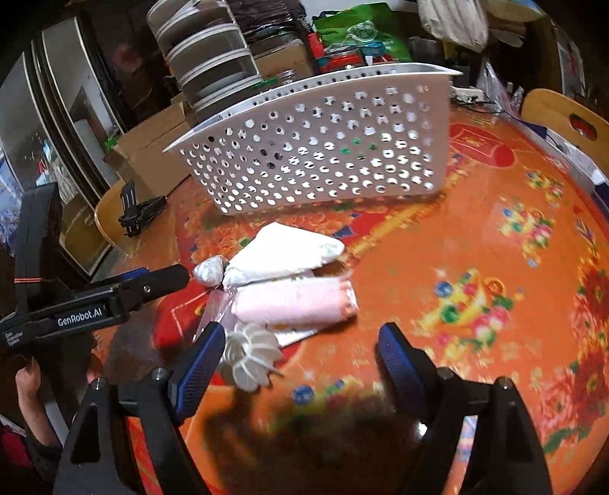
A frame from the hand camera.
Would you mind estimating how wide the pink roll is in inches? 1.1 inches
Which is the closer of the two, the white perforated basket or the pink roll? the pink roll
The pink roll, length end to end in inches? 3.0 inches
